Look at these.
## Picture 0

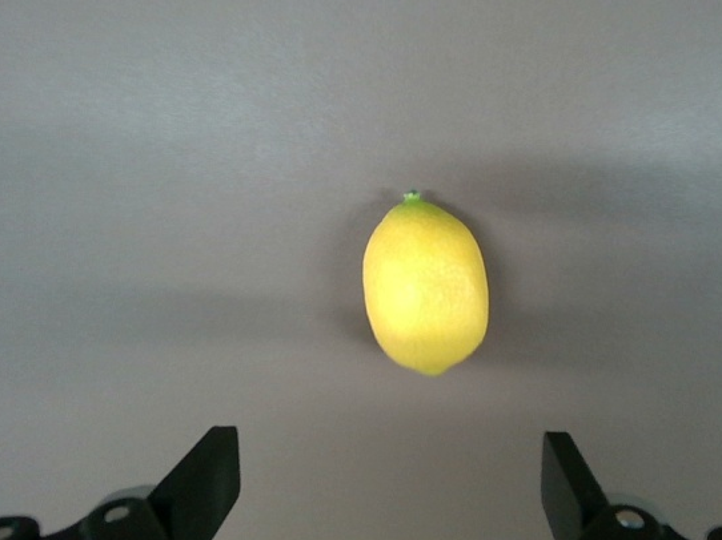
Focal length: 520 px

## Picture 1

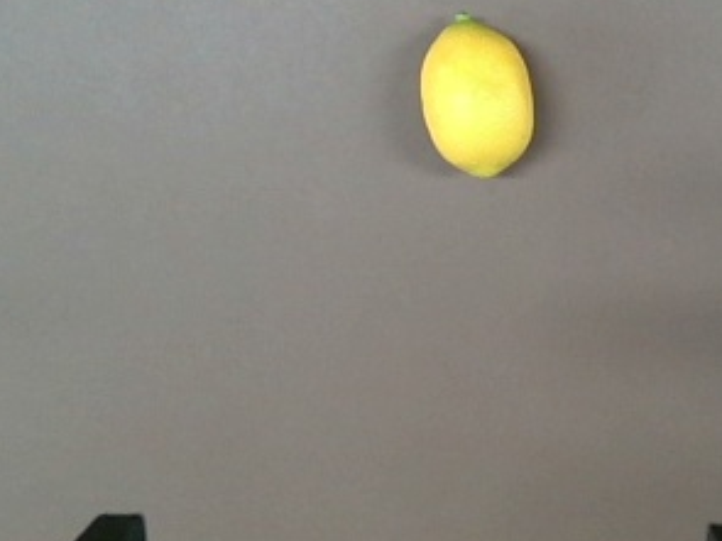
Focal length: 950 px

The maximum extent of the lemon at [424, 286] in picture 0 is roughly three inches.
